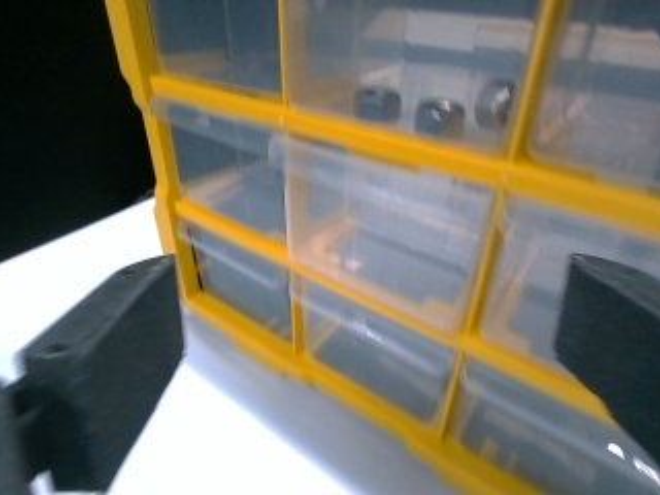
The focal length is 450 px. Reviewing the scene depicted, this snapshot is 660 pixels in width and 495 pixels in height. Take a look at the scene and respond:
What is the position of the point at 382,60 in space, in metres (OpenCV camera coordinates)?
(0.023, -0.082, 0.197)

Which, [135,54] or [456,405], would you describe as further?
[135,54]

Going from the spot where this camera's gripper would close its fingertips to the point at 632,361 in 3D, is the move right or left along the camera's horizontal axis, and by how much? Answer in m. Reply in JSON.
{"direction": "right", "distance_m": 0.044}

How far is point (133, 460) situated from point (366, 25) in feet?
0.98

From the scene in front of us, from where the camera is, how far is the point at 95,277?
46.3 cm

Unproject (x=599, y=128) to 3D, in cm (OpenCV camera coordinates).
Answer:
(9.7, -4.3, 16.0)

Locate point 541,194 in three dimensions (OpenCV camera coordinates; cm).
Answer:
(8.4, -2.1, 17.7)

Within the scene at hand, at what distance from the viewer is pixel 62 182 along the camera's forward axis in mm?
1365

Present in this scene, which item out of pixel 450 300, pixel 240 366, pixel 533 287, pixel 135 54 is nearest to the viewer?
pixel 533 287

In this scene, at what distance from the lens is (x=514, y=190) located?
18.3 centimetres

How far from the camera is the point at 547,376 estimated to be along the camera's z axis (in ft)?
0.69

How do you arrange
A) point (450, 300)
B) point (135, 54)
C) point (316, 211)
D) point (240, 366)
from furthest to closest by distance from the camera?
point (240, 366), point (135, 54), point (316, 211), point (450, 300)

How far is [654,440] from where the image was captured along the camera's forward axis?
0.07 meters

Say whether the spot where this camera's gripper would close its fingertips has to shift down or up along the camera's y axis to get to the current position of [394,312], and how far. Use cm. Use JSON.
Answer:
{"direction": "down", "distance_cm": 3.0}

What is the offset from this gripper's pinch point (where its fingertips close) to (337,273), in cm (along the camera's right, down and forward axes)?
(-0.4, 0.9, 15.7)

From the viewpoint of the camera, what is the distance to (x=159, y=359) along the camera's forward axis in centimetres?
8.3

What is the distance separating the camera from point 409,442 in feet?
0.96

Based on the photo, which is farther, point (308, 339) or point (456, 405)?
point (308, 339)

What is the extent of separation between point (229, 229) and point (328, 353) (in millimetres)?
114

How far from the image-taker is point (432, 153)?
19.7cm

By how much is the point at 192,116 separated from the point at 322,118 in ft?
0.34

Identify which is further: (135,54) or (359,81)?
(135,54)

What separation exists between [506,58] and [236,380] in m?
0.29

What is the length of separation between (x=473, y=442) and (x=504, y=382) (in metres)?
0.07

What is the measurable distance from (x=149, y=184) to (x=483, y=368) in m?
1.65

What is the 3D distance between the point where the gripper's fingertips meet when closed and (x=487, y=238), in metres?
0.11

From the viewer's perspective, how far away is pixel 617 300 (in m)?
0.08
